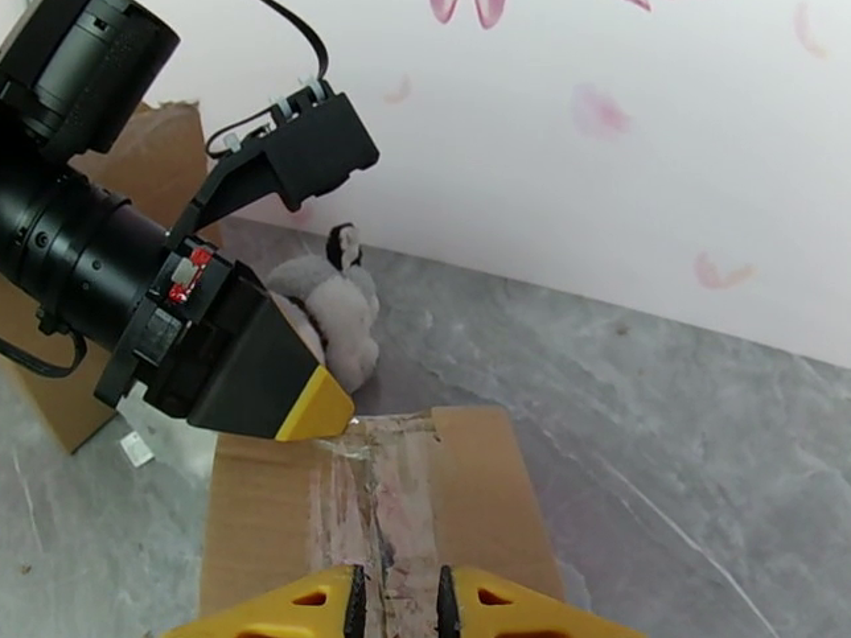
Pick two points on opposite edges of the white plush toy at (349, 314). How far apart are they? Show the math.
Physical size ≈ 10.0 cm
Endpoints: (309, 255), (377, 354)
Size in the image = √((377 − 309)² + (354 − 255)²) = 120 px
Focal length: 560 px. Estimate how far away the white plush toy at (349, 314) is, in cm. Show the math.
Distance from the camera = focal length × physical size / size in the image = 560 × 10.0 / 120 = 46.7 cm
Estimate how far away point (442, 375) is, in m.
0.488
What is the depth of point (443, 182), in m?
0.562
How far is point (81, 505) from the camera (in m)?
0.366
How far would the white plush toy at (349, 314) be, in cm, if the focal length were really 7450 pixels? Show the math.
Distance from the camera = focal length × physical size / size in the image = 7450 × 10.0 / 120 = 620.8 cm
